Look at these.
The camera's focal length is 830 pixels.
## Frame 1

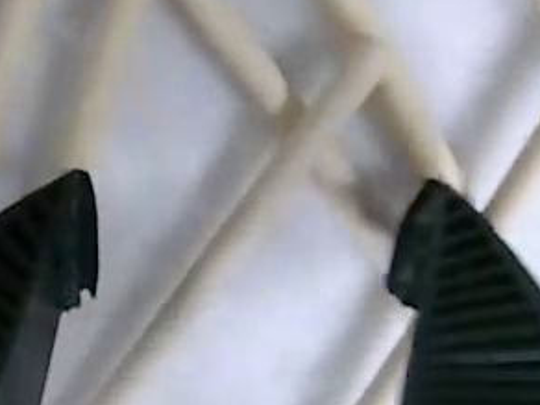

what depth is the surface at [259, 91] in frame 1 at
12.4 cm, roughly.

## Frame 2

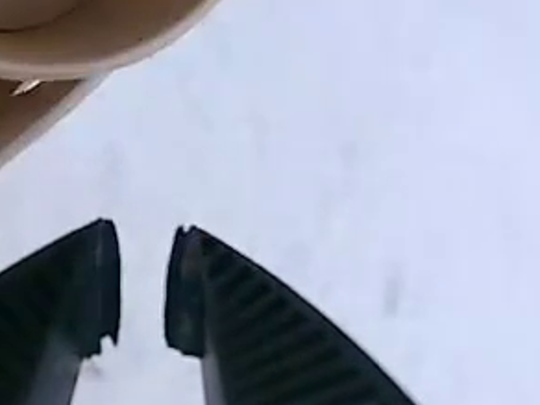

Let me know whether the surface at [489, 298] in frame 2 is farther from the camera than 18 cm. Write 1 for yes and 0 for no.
1

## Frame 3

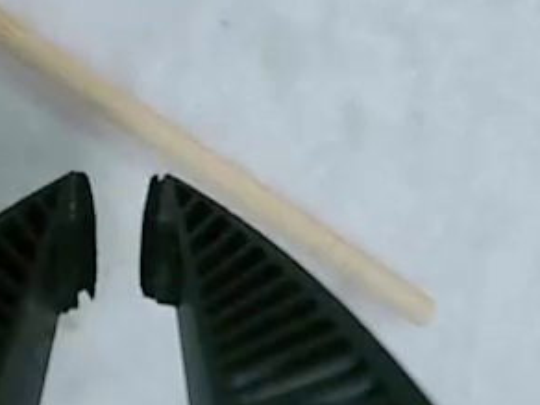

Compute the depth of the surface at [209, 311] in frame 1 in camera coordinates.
The surface at [209, 311] in frame 1 sits about 13.7 cm away.

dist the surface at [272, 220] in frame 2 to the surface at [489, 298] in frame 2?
Around 8.7 cm, point to point.

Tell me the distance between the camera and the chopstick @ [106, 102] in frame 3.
About 15.5 cm.

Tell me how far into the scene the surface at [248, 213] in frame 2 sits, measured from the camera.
The depth is 31.1 cm.

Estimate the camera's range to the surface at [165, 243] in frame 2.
Roughly 30.1 cm from the viewpoint.

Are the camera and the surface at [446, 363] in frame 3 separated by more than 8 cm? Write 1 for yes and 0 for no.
1

